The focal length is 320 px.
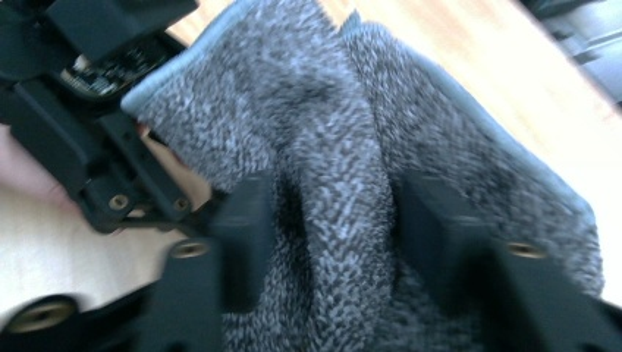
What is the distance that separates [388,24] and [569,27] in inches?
62.38

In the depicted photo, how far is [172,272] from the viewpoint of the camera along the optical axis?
0.061 m

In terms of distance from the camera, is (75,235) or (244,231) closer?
(244,231)

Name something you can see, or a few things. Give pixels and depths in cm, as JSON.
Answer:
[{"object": "cloth", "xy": [323, 110], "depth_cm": 10.3}]

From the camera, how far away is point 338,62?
0.350ft

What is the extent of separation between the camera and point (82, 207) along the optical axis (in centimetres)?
11.3

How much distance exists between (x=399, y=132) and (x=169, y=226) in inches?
3.79

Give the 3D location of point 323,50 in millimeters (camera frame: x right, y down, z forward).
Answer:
(4, -42, 106)

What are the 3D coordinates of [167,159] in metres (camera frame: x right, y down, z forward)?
(-0.099, -0.011, 0.221)

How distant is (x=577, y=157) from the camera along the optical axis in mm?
280

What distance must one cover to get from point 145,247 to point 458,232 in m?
0.201

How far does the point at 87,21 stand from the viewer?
104 mm

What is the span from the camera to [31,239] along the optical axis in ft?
0.667

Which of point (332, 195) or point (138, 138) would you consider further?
point (138, 138)

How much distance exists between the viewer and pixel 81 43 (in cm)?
10.7

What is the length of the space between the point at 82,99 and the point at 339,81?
0.306 ft

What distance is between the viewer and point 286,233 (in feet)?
0.348
